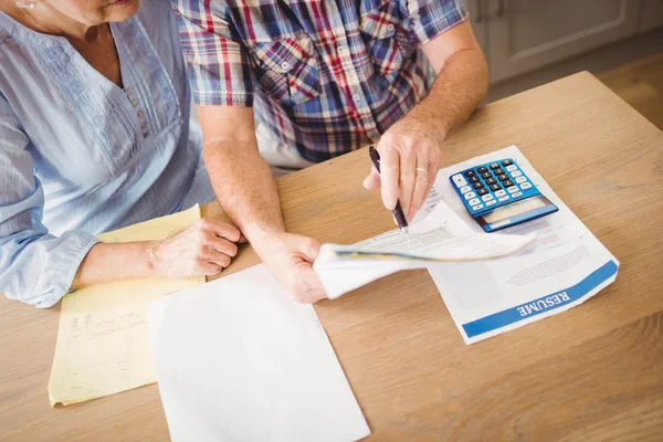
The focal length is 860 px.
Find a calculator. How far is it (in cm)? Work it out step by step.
Location: (500, 195)
Edges: (449, 178), (556, 211)
Size in pixels = sqrt((556 - 449)^2 + (211 - 178)^2) = 112 px
True size: about 13.3 cm
Depth = focal length * true size / size in pixels = 860 * 13.3 / 112 = 102.1 cm
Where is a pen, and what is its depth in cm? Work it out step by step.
Location: (398, 207)
Edges: (370, 146), (409, 241)
Size in pixels = sqrt((409 - 370)^2 + (241 - 146)^2) = 103 px
True size: about 11.9 cm
Depth = focal length * true size / size in pixels = 860 * 11.9 / 103 = 99.4 cm
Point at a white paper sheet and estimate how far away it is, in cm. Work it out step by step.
Location: (413, 253)
Edges: (316, 269), (533, 233)
Size in pixels = sqrt((533 - 316)^2 + (269 - 233)^2) = 220 px
True size: about 22.9 cm
Depth = focal length * true size / size in pixels = 860 * 22.9 / 220 = 89.5 cm
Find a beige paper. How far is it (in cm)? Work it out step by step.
Location: (113, 325)
Edges: (66, 404), (197, 206)
Size in pixels = sqrt((197 - 66)^2 + (404 - 206)^2) = 237 px
True size: about 27.8 cm
Depth = focal length * true size / size in pixels = 860 * 27.8 / 237 = 100.9 cm
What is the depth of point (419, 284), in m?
0.976
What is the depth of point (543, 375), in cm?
87.7
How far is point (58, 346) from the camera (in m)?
1.004
